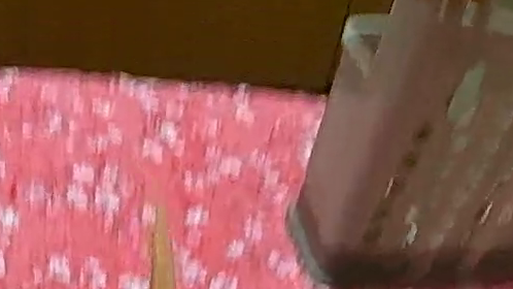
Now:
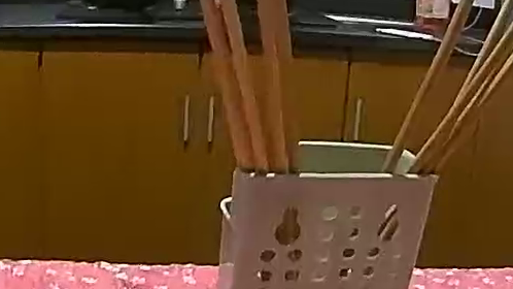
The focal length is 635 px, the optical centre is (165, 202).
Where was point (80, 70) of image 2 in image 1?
out of view
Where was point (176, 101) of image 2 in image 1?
out of view
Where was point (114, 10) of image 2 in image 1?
out of view
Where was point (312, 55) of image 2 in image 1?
out of view
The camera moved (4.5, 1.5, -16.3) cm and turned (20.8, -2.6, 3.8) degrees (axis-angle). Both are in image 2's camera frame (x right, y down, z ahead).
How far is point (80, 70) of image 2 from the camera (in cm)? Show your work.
Same point in image 1: out of view, so can't triangulate
Depth ≈ 141.7 cm
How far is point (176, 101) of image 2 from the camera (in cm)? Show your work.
Same point in image 1: out of view, so can't triangulate
Depth ≈ 146.1 cm
